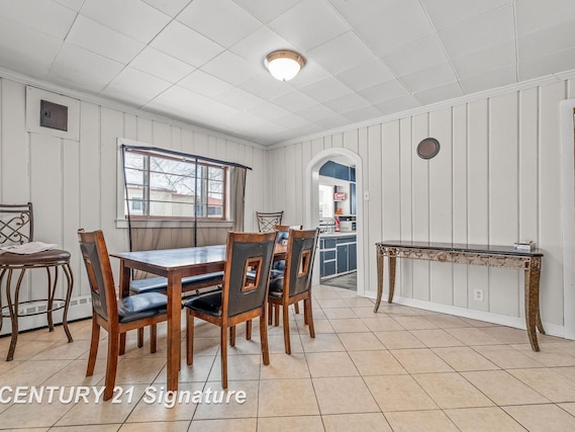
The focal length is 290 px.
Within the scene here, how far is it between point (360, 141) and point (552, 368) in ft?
10.4

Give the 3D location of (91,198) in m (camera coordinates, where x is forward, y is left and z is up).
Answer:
(3.32, 2.23, 0.20)

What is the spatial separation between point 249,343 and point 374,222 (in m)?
2.38

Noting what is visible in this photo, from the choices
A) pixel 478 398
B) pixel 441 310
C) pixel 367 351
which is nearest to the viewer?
pixel 478 398

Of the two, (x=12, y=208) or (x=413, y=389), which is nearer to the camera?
(x=413, y=389)

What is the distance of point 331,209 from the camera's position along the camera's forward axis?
6.88 m

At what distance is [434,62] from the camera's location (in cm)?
256

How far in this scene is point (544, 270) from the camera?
109 inches

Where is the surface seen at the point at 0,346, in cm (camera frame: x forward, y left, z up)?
(253, 247, -112)

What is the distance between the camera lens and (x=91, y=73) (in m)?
2.78

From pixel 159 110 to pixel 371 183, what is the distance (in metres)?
2.98

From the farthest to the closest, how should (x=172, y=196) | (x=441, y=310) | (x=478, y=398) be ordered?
(x=172, y=196), (x=441, y=310), (x=478, y=398)

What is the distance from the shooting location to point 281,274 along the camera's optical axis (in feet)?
9.88

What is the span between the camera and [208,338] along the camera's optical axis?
271cm

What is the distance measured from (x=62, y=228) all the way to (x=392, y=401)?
3.46m

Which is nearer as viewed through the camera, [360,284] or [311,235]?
[311,235]

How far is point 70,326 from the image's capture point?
3042mm

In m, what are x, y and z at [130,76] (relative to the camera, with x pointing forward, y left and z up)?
(2.83, 1.52, 1.36)

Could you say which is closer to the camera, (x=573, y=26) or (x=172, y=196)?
(x=573, y=26)

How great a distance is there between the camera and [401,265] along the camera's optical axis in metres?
3.75

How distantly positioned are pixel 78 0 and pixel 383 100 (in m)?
2.91

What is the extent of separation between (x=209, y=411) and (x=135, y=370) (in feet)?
2.61

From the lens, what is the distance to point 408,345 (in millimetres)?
2510
